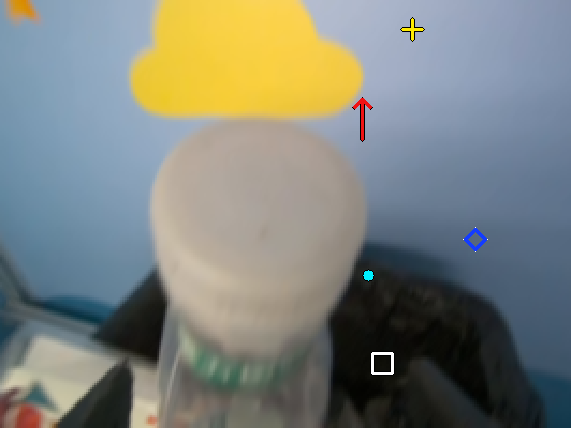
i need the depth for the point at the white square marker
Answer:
Roughly 32.4 cm from the viewpoint.
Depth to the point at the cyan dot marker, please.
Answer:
The depth is 29.4 cm.
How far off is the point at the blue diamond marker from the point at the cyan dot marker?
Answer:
I get 12.7 cm.
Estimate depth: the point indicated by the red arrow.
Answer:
I'd say 29.6 cm.
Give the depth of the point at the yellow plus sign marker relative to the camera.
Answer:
Close to 25.7 cm.
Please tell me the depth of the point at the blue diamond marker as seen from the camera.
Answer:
About 34.2 cm.
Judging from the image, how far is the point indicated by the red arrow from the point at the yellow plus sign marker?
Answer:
Around 6.2 cm.
